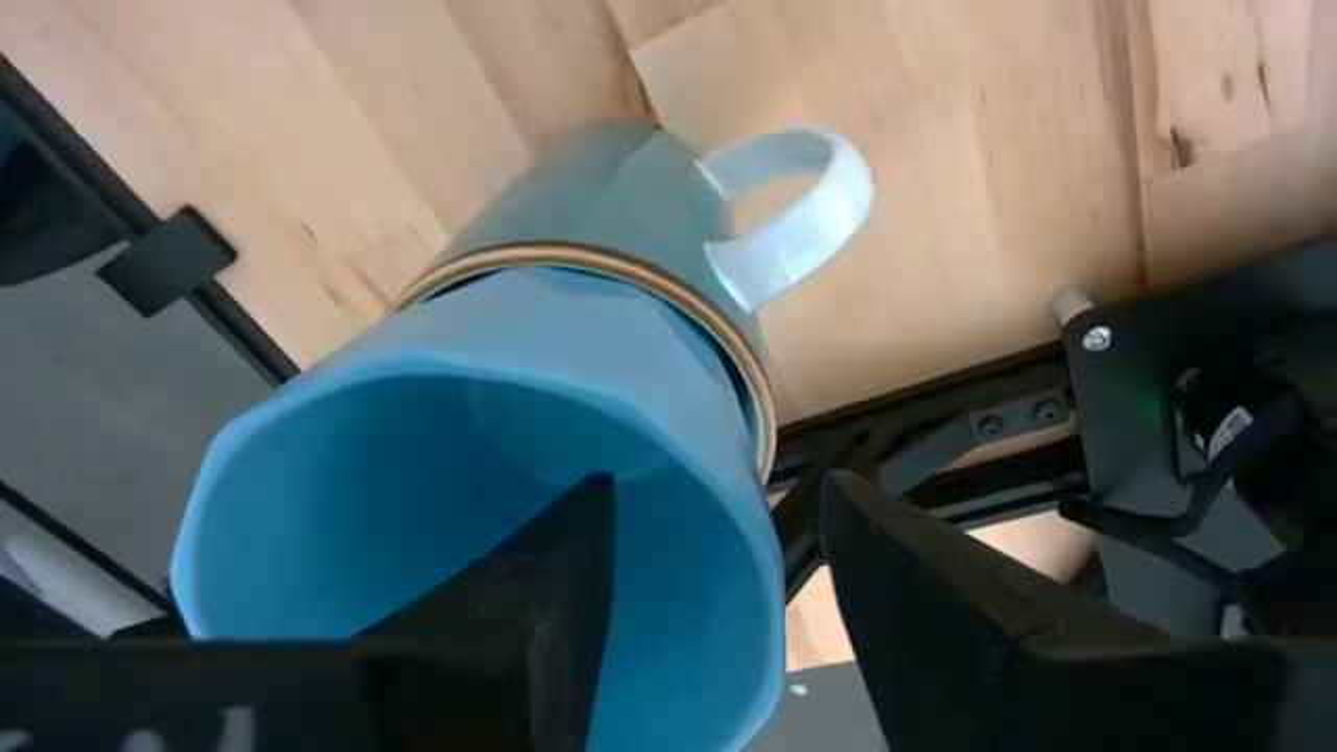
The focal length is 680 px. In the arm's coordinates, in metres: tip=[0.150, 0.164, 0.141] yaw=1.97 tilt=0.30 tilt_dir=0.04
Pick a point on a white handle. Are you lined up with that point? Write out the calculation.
White handle: pixel (778, 253)
Going straight down, the gripper lands at: (734, 380)
Error right in the image ≈ 0.008 m
Error up in the image ≈ 0.018 m
Image right, in the arm's axes = (cos(yaw), sin(yaw)) = (cos(1.97), sin(1.97)) = (-0.389, 0.921)
Image up, in the arm's axes = (-sin(yaw), cos(yaw)) = (-0.921, -0.389)
Move = error right * image right + error up * image up = 0.008 * (-0.389, 0.921) + 0.018 * (-0.921, -0.389) = (-0.020, 0.000) m
Target = tip + move = (0.150, 0.164) + (-0.020, 0.000) = (0.130, 0.164) m
Length of the move = sqrt((-0.020)^2 + 0.000^2) = 0.02000 m
Lined up (within 0.02 m)? 0.02000 >= 0.02, so no
